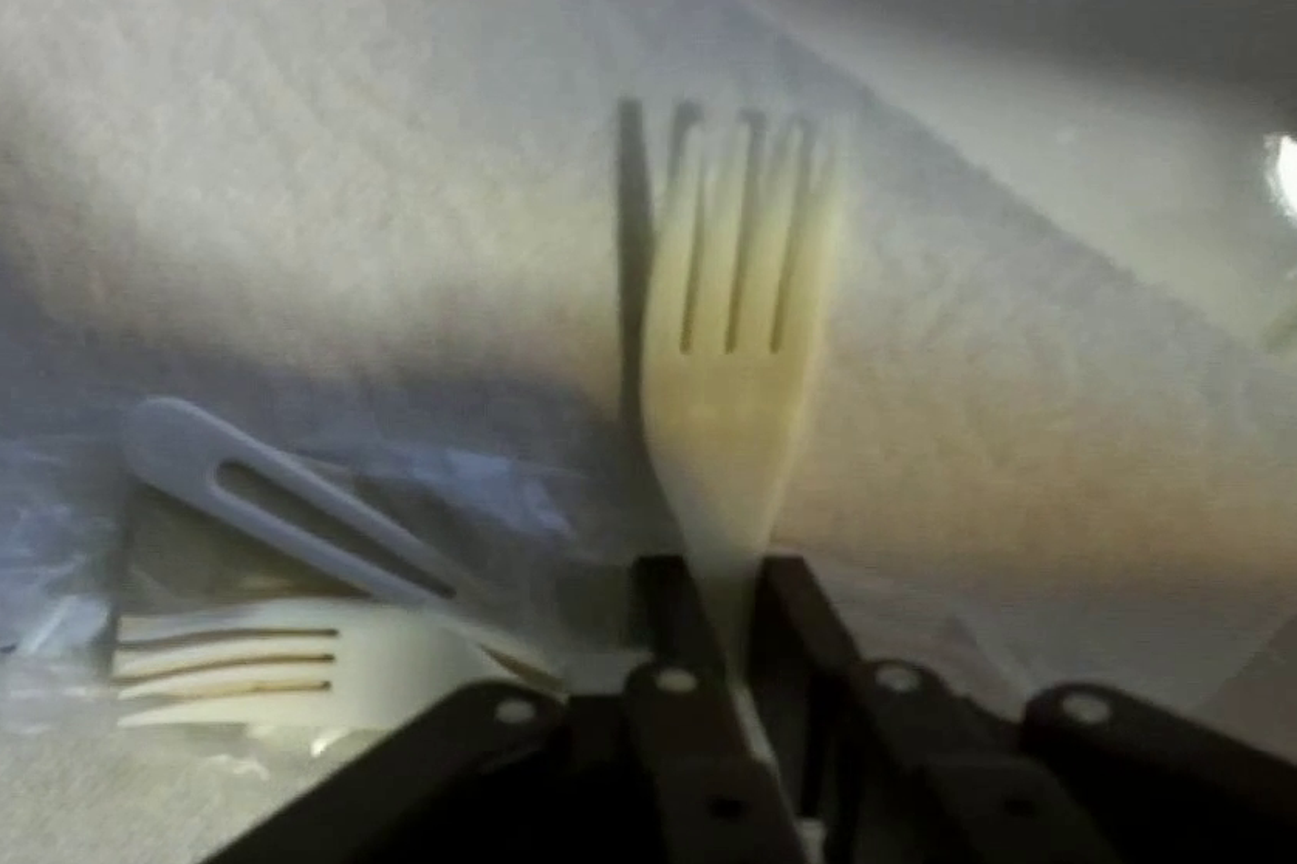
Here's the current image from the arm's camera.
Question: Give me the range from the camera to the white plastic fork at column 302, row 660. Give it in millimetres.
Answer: 151 mm

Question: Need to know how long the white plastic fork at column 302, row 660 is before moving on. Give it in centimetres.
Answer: 5.1 cm

